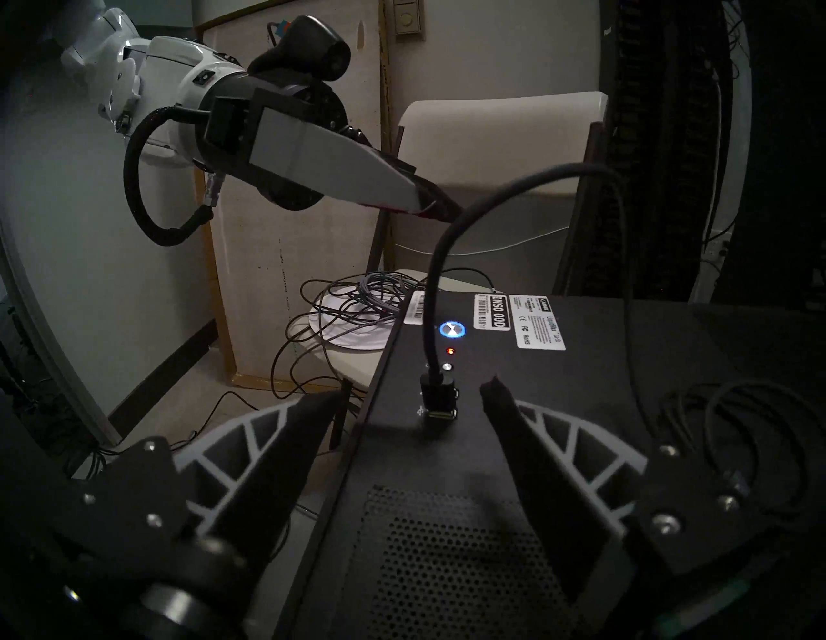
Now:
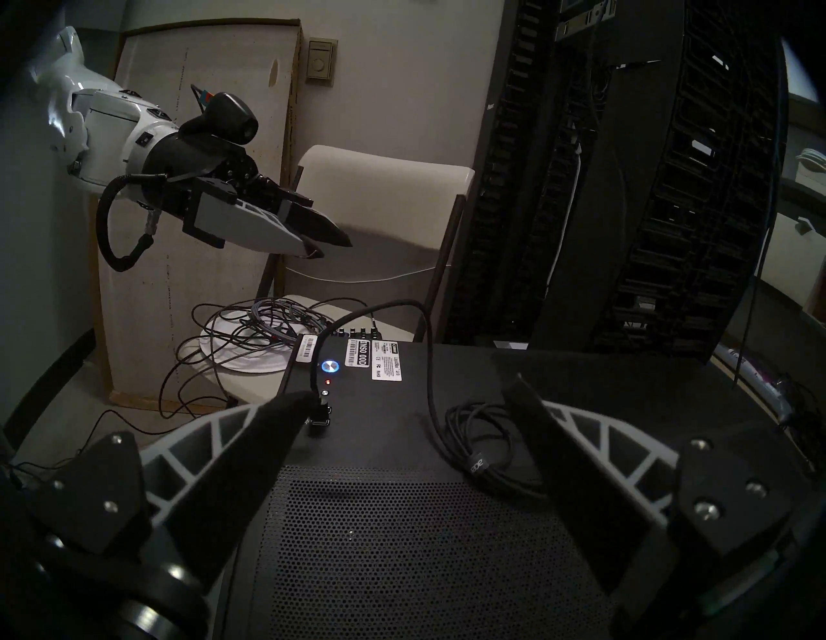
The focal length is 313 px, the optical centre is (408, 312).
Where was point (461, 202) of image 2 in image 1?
[598, 131]
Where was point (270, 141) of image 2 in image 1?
[367, 105]
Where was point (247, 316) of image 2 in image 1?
[356, 291]
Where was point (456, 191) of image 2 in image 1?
[589, 119]
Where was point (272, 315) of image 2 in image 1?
[382, 289]
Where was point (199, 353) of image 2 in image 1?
[308, 330]
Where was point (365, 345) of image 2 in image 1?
[500, 302]
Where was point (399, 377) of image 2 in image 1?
[561, 345]
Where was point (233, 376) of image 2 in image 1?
[341, 354]
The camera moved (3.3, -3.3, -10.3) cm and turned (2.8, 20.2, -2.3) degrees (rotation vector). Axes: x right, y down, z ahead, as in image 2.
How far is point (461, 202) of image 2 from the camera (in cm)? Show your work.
In image 1: (598, 131)
Lens distortion: too large to triangulate
Depth by eye: about 72.2 cm
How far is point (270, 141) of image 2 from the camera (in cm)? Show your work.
In image 1: (367, 105)
Lens distortion: too large to triangulate
Depth by eye: about 83.8 cm
